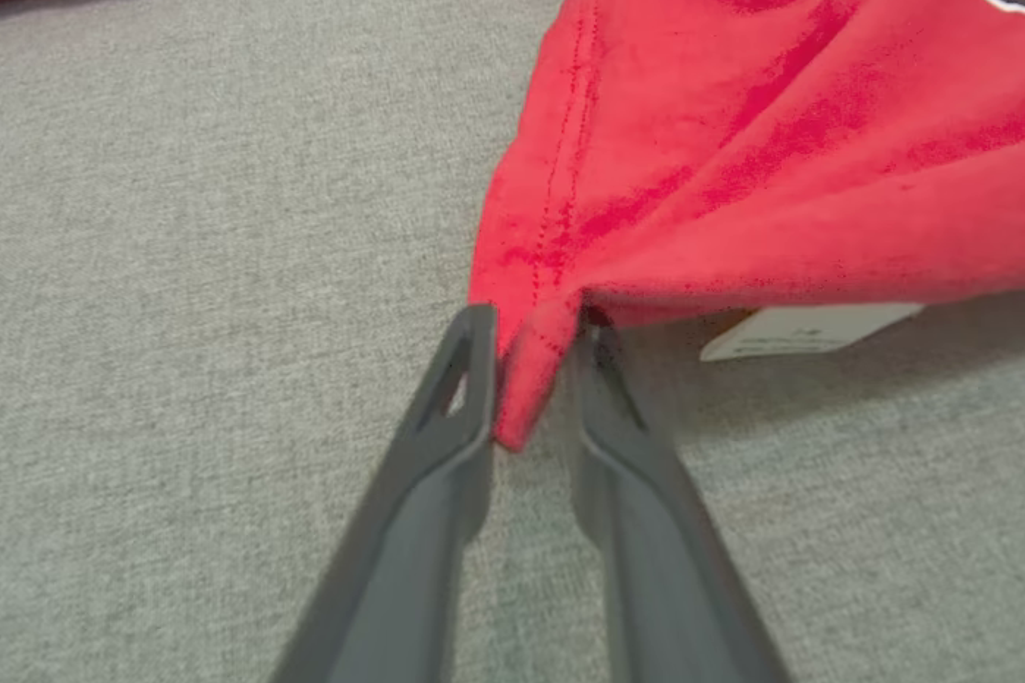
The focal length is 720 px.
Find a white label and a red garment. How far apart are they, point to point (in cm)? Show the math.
White label: pixel (798, 329), depth ≈ 13.5 cm
Red garment: pixel (909, 87), depth ≈ 16.7 cm
Gap across the image ≈ 6.7 cm
Depth gap = 16.7 - 13.5 = 3.2 cm
Distance = √(gap across the image² + depth gap²) = √(6.7² + 3.2²) = 7.4 cm
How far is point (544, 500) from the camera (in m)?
0.128
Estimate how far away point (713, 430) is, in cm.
13.4
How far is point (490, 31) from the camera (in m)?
0.227
